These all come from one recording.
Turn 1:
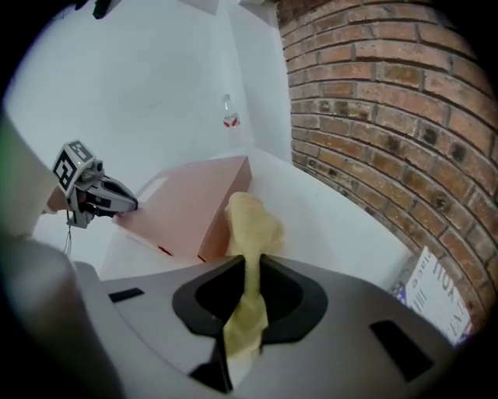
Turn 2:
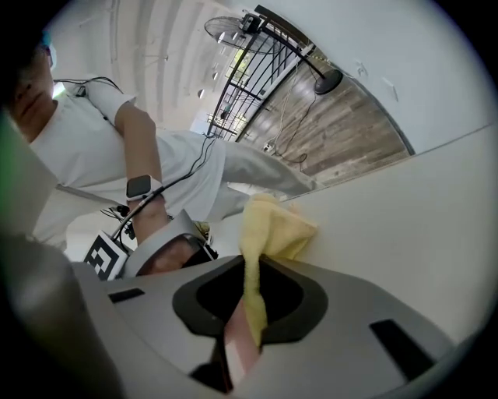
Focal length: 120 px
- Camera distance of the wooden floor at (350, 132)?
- 74.2 cm.
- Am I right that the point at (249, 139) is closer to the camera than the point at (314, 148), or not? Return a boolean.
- False
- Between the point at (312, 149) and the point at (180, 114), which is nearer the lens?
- The point at (312, 149).
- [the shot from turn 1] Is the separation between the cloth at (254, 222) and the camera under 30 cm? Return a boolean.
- True
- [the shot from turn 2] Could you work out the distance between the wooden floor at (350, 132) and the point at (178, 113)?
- 371.4 cm.
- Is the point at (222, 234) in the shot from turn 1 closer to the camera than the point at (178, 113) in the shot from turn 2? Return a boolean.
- True
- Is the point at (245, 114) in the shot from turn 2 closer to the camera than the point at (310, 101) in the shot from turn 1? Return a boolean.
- False
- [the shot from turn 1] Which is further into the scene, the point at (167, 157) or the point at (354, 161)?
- The point at (167, 157).
